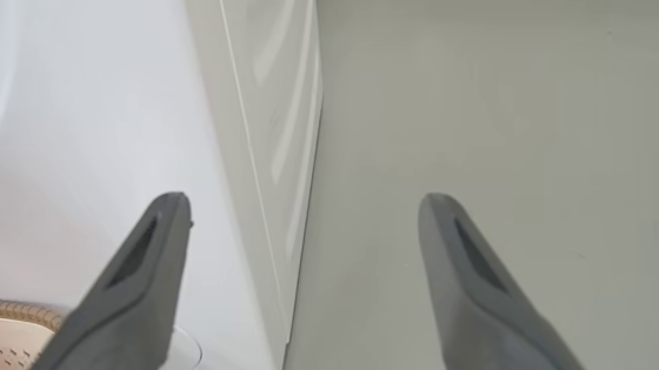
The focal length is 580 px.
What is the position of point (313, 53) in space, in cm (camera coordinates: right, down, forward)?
(-2.0, -15.5, 67.4)

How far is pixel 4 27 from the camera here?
25.4 cm

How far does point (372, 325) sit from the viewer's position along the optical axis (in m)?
0.518

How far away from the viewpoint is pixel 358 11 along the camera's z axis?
0.950 m

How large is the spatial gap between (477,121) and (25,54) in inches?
22.33

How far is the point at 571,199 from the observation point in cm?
61.6

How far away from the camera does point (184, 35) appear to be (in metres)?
0.243

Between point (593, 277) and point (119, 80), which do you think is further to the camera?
point (593, 277)

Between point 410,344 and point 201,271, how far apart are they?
0.727 ft

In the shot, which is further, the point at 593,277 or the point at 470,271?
the point at 593,277

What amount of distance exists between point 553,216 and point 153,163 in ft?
1.436

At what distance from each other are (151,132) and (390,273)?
0.334 metres

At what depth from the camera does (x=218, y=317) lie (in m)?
0.389

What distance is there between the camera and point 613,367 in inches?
18.70

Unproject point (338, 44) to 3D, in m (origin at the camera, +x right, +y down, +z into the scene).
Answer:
(0.011, -0.216, 0.879)

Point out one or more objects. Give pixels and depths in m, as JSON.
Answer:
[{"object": "white washing machine", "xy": [62, 47], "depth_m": 0.250}]

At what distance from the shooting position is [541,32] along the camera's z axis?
868 mm

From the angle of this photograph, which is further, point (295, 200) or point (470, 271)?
point (295, 200)
